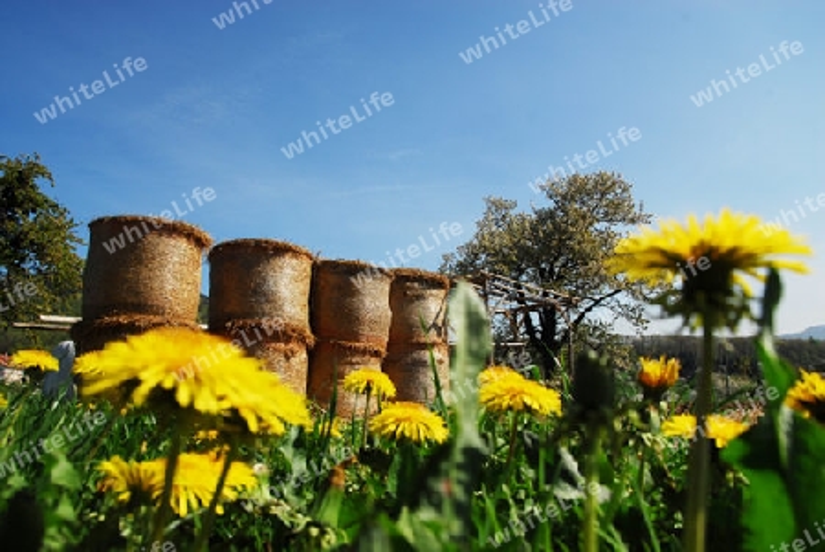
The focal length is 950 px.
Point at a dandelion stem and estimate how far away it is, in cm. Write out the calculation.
Location: (167, 486)
Edges: (156, 541), (178, 426)
Size in the image = sqrt((178 - 156)**2 + (541 - 426)**2) = 117 px
Physical size ~ 2.3 cm
Depth = focal length * physical size / size in the image = 950 * 2.3 / 117 = 18.7 cm
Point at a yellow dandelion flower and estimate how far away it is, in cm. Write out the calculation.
Location: (193, 378)
Edges: (81, 356), (305, 404)
Size in the image = sqrt((305 - 81)**2 + (404 - 356)**2) = 229 px
Physical size ~ 4.6 cm
Depth = focal length * physical size / size in the image = 950 * 4.6 / 229 = 19.1 cm
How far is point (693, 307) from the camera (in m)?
0.188
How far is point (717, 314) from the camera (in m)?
0.187
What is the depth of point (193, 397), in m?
0.189
